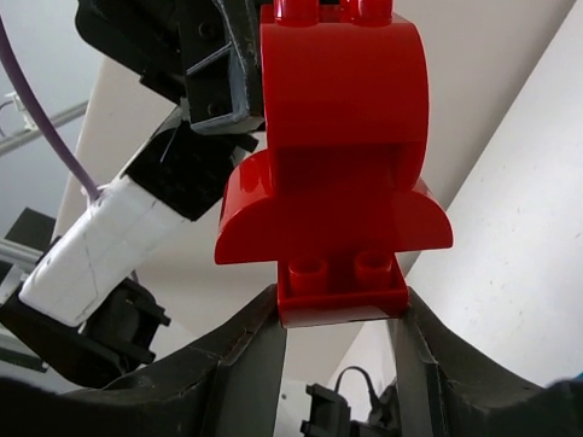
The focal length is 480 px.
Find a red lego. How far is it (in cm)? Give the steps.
Location: (331, 200)
Endpoints: (333, 6), (333, 322)
Apparent size = 322 − 6 = 316 px
Physical size ≈ 7.6 cm
Depth = focal length × physical size ÷ apparent size = 480 × 7.6 ÷ 316 = 11.5 cm
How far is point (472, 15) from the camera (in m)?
0.65
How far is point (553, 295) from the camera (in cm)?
46.2
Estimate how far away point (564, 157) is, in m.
0.53
